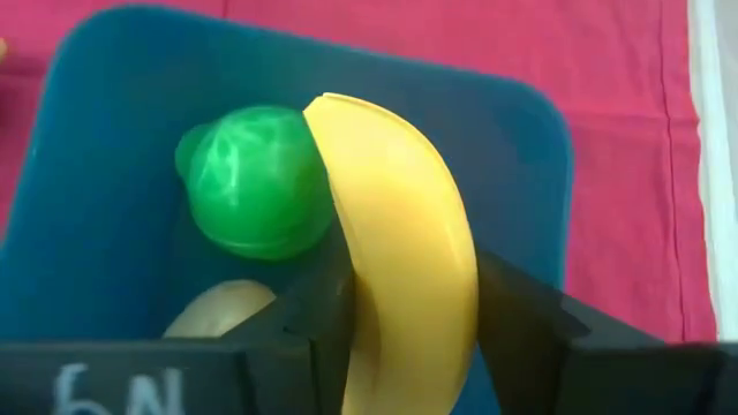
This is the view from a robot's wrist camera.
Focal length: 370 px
- Quick one: depth of the green fruit near x=249, y=183, in mm?
- 112 millimetres
- Tell me how far into the scene the yellow banana near x=403, y=277 sits, measured from the camera. (Unit: mm)
- 89 millimetres
- Estimate the camera's range to the spot at pixel x=99, y=310. (Unit: mm)
- 106 millimetres
- Tell me the distance from the viewpoint to the spot at pixel x=600, y=123. (Unit: mm)
- 173 millimetres
